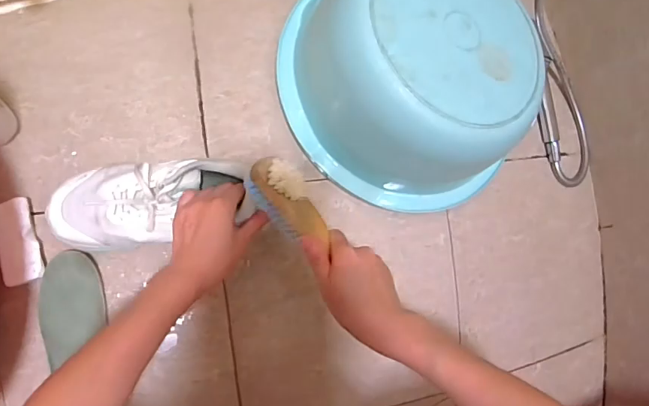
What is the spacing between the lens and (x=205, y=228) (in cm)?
43.6

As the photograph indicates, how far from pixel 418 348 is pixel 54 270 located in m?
0.426

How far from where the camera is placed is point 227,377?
0.542 m

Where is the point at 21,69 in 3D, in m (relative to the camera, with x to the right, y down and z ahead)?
(-0.408, -0.191, 0.520)

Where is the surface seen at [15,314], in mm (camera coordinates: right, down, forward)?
(-389, 144, 484)

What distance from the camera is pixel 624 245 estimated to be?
0.659 m

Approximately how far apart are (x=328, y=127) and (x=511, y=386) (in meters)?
0.376

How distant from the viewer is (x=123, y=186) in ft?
1.557

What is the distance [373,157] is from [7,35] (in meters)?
0.541

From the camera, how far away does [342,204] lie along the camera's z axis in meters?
0.610

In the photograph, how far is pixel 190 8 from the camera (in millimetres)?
587

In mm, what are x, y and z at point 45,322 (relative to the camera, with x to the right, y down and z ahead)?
(-341, 150, 485)

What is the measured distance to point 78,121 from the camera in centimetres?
53.5

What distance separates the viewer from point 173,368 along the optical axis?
0.533m

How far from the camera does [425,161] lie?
1.825ft
